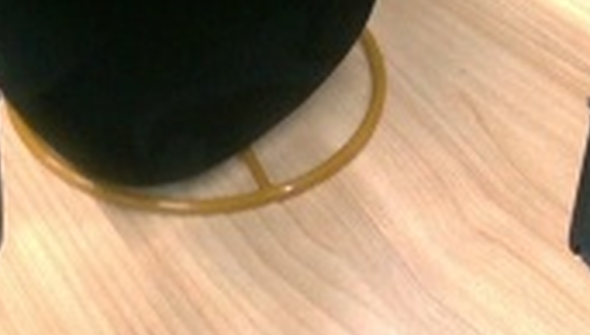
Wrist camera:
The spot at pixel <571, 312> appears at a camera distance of 25.7 cm.
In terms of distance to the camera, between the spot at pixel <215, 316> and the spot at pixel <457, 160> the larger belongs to the spot at pixel <457, 160>.
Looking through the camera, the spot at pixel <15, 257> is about 24.8 cm away.
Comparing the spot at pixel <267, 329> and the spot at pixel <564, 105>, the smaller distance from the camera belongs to the spot at pixel <267, 329>.
